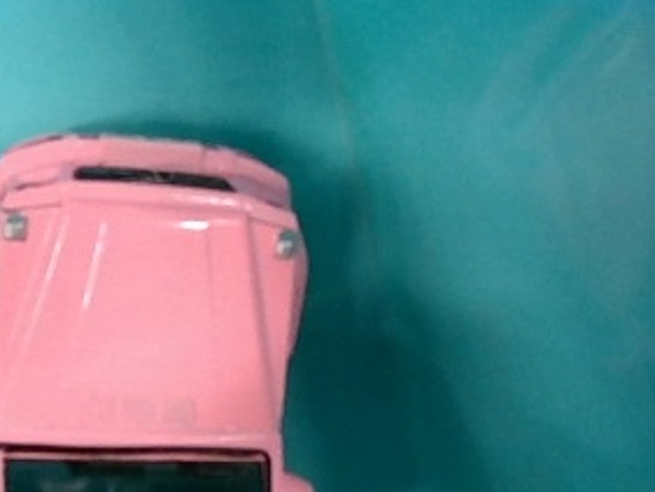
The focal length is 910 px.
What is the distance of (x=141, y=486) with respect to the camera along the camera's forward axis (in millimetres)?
122

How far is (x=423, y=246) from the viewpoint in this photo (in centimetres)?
15.8

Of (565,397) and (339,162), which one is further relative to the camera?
(339,162)

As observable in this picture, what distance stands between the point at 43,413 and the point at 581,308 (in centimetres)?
7.3

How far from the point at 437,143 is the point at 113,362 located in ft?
0.193

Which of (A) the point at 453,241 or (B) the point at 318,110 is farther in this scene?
(B) the point at 318,110

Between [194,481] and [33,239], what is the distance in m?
0.041

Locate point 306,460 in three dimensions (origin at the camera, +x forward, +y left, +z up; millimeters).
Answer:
(194, 5, -47)

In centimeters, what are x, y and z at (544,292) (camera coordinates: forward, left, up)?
(12.7, -2.9, -0.7)

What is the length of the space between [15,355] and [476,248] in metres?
0.070

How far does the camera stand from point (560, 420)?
133 millimetres

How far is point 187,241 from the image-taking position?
0.424 ft

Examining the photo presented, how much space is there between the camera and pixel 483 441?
160 millimetres

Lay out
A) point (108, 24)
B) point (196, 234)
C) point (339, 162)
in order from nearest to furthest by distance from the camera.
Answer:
point (196, 234)
point (108, 24)
point (339, 162)

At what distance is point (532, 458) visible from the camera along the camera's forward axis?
0.145 meters

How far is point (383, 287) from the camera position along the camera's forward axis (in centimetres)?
18.1

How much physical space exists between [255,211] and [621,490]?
64mm

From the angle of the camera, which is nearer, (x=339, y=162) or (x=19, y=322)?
(x=19, y=322)

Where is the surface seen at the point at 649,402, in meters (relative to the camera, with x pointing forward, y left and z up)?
(0.113, -0.038, -0.019)

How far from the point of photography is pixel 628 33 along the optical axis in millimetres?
97

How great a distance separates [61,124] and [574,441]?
0.320ft

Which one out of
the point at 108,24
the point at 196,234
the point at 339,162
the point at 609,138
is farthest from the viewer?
the point at 339,162

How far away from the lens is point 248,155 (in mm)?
163
